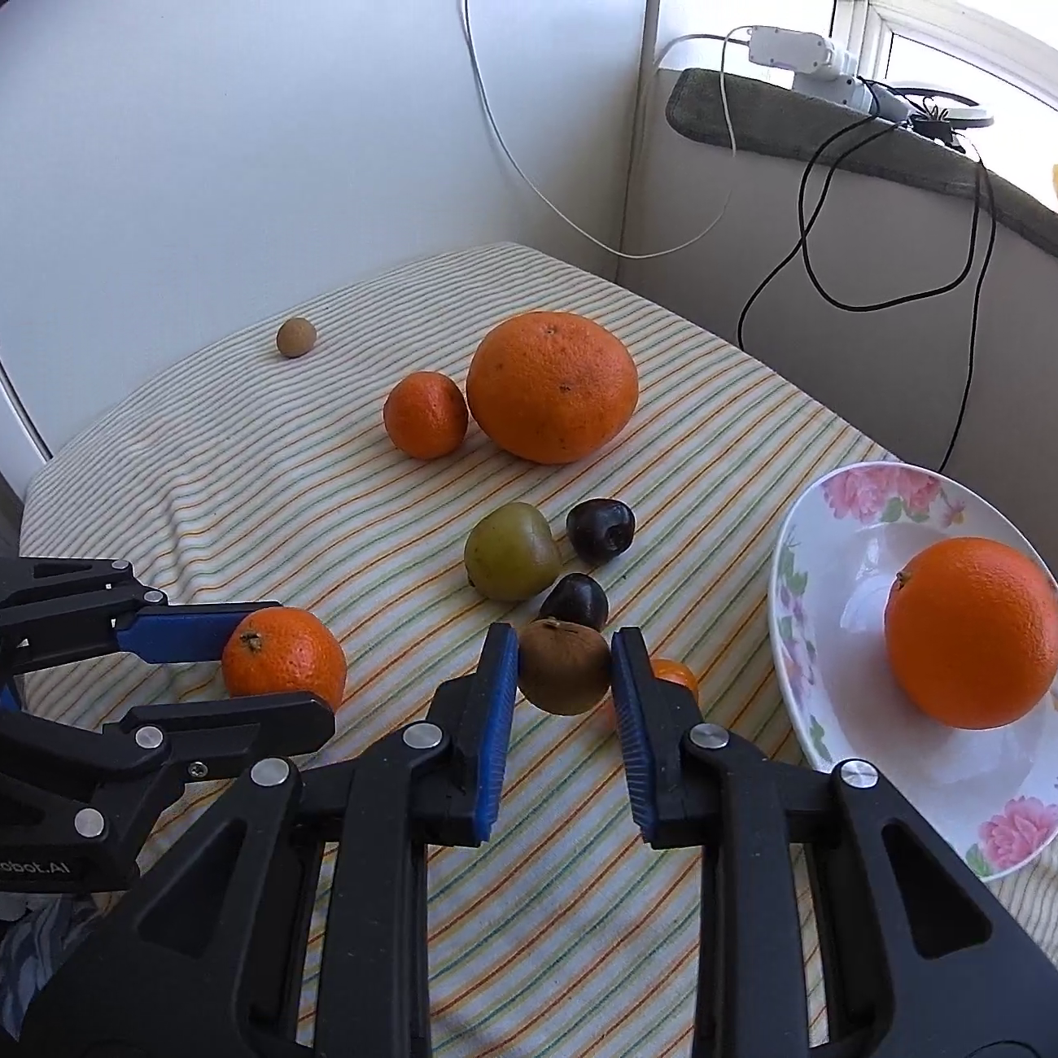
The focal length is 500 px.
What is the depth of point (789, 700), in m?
0.117
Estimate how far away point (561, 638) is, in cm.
11.6
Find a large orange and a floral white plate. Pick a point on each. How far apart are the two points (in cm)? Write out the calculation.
Large orange: pixel (553, 383), depth ~ 18.7 cm
Floral white plate: pixel (873, 523), depth ~ 17.9 cm
Difference across the image ~ 14.4 cm
Depth difference = 18.7 - 17.9 = 0.8 cm
Straight-line distance = sqrt(difference across the image**2 + depth difference**2) = sqrt(14.4**2 + 0.8**2) = 14.4 cm
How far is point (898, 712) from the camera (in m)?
0.137
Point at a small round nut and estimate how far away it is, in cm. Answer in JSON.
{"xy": [295, 336], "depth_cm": 26.5}
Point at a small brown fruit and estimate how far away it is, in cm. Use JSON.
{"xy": [561, 659], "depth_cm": 11.2}
